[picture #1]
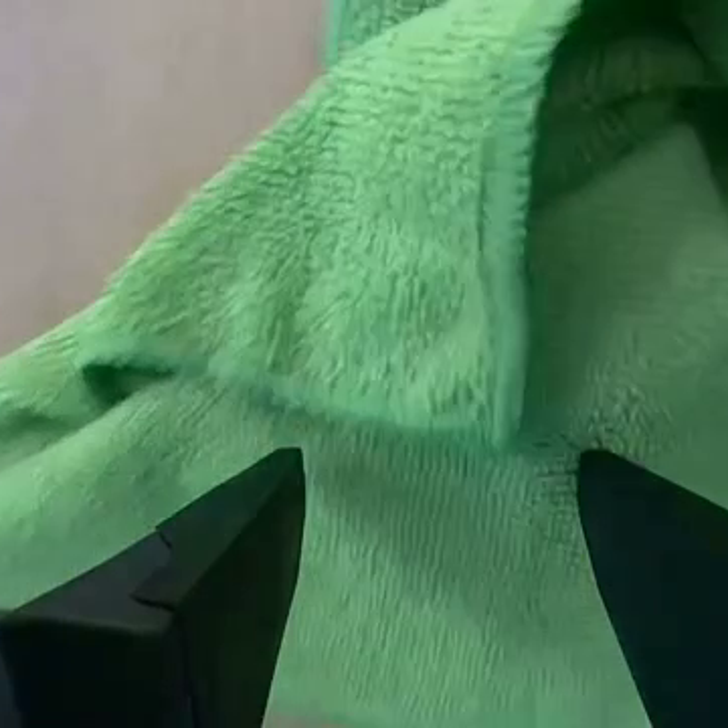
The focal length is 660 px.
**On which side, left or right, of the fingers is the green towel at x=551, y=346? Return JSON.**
{"value": "right"}

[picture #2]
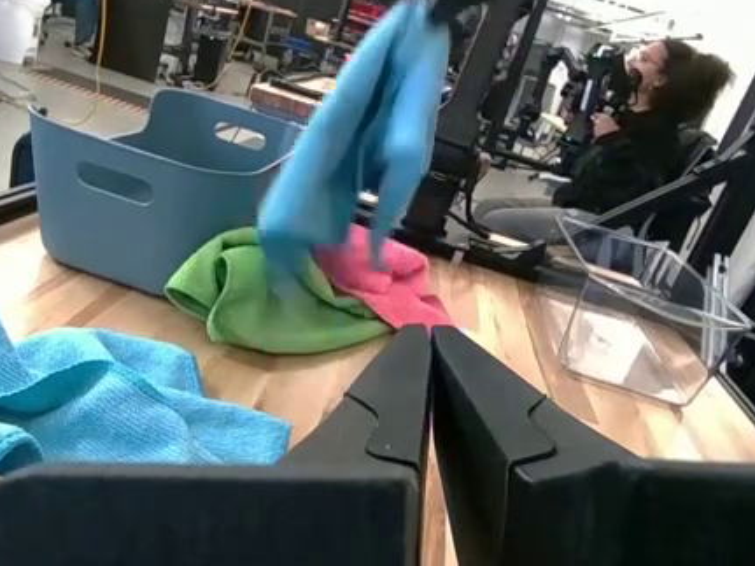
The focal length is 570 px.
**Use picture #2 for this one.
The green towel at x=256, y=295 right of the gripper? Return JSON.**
{"value": false}

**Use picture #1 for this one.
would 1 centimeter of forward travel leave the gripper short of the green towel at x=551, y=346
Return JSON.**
{"value": true}

